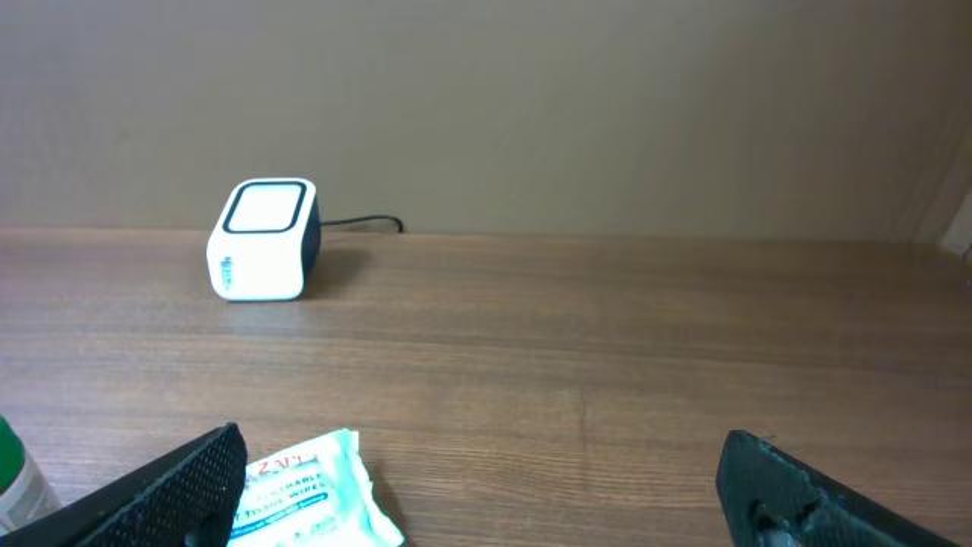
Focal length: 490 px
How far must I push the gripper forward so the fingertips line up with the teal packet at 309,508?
10.2 cm

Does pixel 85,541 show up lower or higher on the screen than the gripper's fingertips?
lower

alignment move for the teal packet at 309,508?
8.7 cm to the left and 13.9 cm down

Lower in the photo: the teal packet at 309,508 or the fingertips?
the teal packet at 309,508

